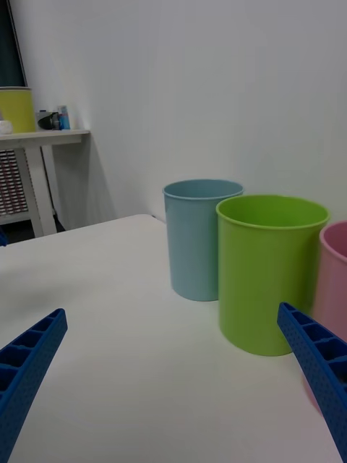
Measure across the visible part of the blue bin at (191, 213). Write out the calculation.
True span ~ 26.3 cm
Edge pixels: (203, 179), (203, 300)
Apparent span = 300 - 179 = 121 px
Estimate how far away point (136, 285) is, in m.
0.65
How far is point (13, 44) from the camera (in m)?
2.48
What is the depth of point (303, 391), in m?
0.39
